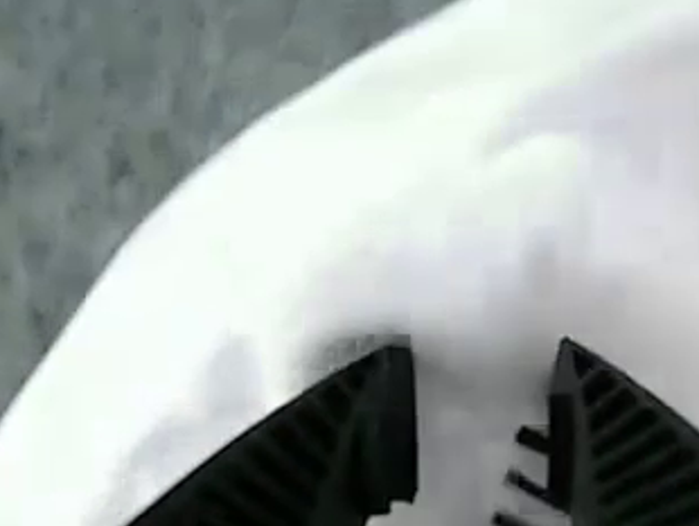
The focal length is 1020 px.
<question>is the spot at pixel column 355, row 12 nearer to camera compared to the spot at pixel column 294, row 513
(Y/N)</question>
<answer>N</answer>
<question>is the spot at pixel column 305, row 66 nearer to camera compared to the spot at pixel column 607, row 452
(Y/N)</question>
<answer>N</answer>
<question>is the spot at pixel column 242, row 136 nearer to camera compared to the spot at pixel column 634, row 475
(Y/N)</question>
<answer>N</answer>
